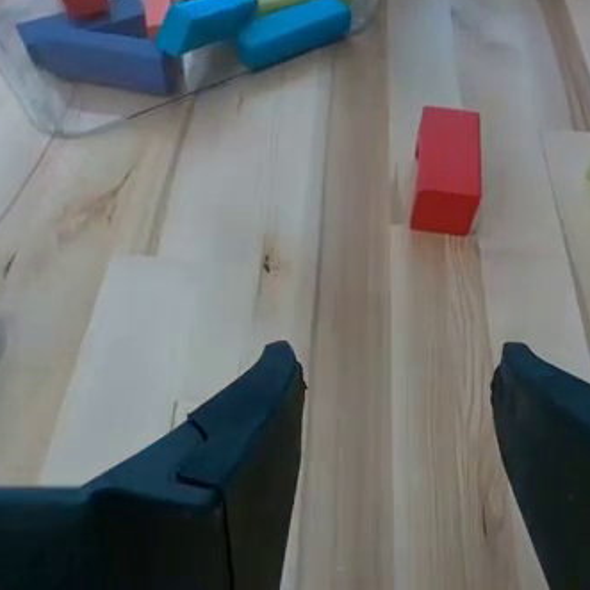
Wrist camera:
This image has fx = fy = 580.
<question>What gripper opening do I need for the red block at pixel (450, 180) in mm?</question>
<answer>29 mm</answer>
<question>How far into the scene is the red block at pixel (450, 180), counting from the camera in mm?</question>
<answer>269 mm</answer>
